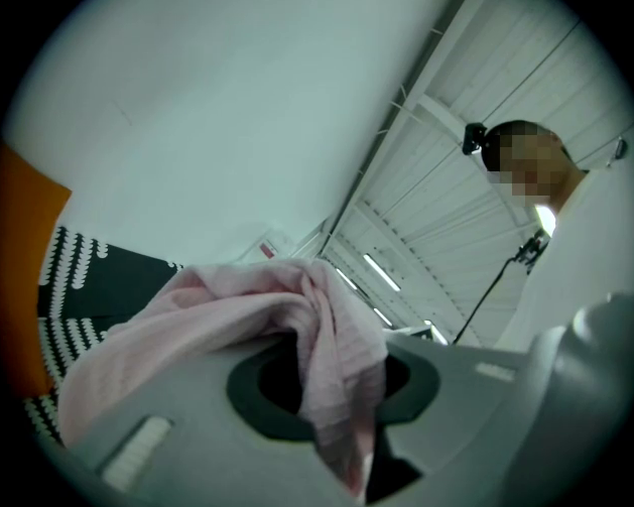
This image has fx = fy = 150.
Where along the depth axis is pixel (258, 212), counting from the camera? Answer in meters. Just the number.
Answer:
1.079
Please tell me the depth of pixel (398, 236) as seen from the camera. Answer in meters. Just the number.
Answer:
2.615
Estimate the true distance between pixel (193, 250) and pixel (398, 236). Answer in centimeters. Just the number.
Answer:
292.8
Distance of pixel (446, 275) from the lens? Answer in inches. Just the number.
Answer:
88.4
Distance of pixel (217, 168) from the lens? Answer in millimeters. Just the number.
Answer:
559
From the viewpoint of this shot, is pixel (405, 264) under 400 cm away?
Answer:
Yep.
